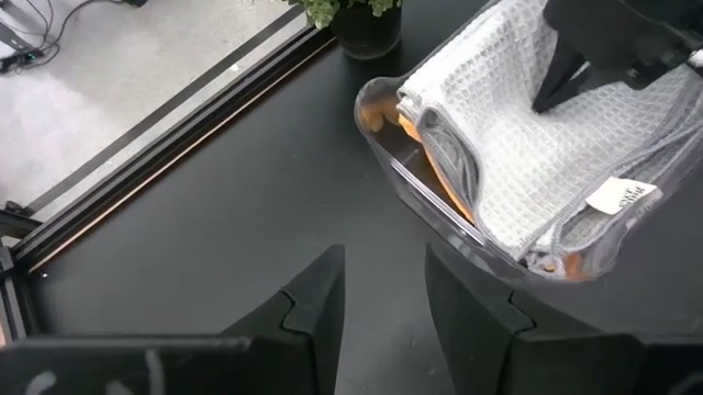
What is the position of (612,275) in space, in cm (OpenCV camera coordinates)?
(18.9, 5.5, 25.7)

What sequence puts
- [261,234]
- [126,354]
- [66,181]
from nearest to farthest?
1. [126,354]
2. [261,234]
3. [66,181]

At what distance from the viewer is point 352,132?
1.160ft

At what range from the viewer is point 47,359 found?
0.04m

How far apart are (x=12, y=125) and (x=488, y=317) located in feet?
8.17

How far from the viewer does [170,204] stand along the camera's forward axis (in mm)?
366

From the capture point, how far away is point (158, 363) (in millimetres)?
35

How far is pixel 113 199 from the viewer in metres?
0.37

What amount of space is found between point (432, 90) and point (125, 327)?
1.098ft

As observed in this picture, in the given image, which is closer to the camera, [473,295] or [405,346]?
[473,295]

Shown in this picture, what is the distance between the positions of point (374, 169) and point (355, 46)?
128 mm

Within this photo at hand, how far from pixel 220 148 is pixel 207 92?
1.37m

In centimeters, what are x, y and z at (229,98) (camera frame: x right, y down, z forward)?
(-13.5, -11.1, 38.2)

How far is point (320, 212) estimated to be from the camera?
327 mm

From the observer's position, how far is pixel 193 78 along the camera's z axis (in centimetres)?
163.1

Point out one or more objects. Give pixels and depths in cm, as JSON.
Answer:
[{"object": "top grey towel", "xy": [549, 143], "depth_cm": 27.2}]

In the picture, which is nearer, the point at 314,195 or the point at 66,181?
the point at 314,195

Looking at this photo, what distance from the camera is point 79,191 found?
4.986ft
